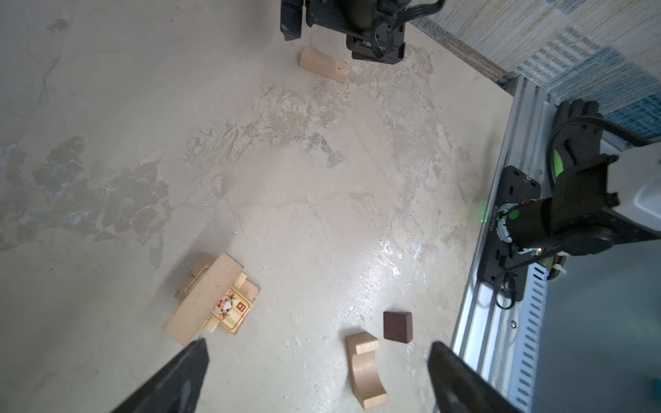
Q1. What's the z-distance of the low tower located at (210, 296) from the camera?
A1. About 208mm.

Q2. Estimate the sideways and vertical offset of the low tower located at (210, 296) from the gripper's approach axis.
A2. 94mm to the left, then 79mm down.

